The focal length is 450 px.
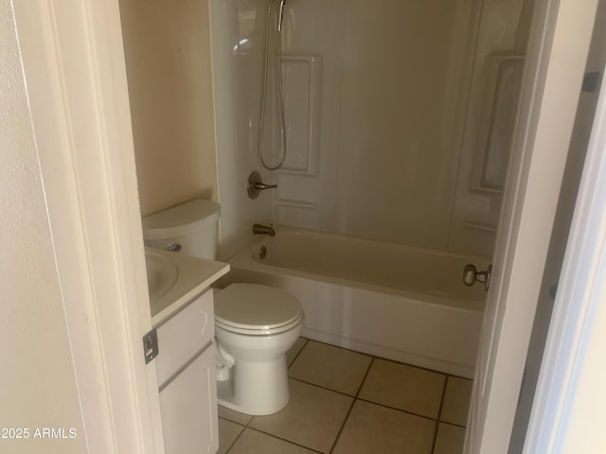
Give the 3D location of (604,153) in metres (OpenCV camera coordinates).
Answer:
(0.34, -0.08, 0.50)

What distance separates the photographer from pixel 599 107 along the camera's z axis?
53 centimetres

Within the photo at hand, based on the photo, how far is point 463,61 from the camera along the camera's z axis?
2434mm

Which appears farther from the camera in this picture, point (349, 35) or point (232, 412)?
point (349, 35)

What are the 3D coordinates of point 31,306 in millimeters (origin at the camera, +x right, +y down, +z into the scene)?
(-476, 140, 782)

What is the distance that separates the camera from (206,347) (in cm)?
140

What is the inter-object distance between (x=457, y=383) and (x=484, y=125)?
139 centimetres

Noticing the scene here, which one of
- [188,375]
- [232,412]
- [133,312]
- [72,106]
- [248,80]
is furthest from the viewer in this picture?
[248,80]

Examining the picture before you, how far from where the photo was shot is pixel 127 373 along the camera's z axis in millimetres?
827

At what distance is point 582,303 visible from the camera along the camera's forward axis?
0.53m

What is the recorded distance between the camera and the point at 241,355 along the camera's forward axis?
6.11 feet

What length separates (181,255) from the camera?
1452mm

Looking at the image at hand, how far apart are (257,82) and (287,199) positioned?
0.83 meters

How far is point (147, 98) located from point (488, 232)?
1.99 m

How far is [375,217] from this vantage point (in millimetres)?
2898

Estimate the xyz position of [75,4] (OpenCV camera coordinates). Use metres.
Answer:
(-0.31, -0.30, 0.61)

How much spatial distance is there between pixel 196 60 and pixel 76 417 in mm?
1631

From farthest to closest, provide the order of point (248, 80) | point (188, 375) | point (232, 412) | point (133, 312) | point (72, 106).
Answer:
point (248, 80)
point (232, 412)
point (188, 375)
point (133, 312)
point (72, 106)

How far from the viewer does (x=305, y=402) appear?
79.4 inches

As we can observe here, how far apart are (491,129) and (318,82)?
41.2 inches

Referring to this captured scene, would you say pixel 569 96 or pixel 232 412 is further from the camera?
pixel 232 412

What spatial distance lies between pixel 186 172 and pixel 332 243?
118 cm

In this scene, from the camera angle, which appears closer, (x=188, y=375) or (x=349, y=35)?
(x=188, y=375)
